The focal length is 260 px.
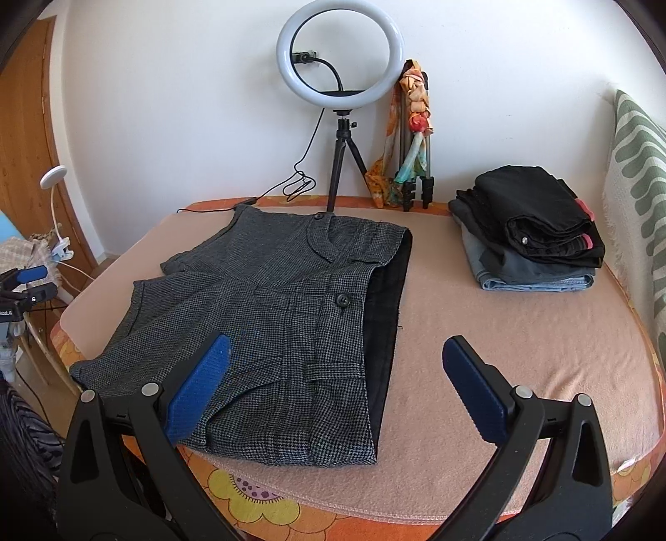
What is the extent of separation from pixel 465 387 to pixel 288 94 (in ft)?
2.059

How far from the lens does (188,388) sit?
0.067 metres

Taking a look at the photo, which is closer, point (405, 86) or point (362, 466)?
point (362, 466)

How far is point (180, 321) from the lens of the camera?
269 mm

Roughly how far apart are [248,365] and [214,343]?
167mm

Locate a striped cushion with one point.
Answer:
[641, 175]

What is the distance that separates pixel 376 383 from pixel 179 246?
0.492 m

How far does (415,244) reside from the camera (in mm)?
420

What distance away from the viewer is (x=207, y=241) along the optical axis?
469 mm

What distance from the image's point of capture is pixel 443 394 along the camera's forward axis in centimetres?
20.8

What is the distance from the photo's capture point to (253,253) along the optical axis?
0.389 m

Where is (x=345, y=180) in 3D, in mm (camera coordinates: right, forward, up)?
(25, 598, 199)

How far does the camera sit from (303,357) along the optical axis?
0.240m

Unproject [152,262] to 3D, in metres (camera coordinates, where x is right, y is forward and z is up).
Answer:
(-0.389, 0.452, 0.003)

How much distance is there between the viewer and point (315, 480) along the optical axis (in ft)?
0.497

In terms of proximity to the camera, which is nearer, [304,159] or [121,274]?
[121,274]

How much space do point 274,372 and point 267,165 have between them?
0.551 meters
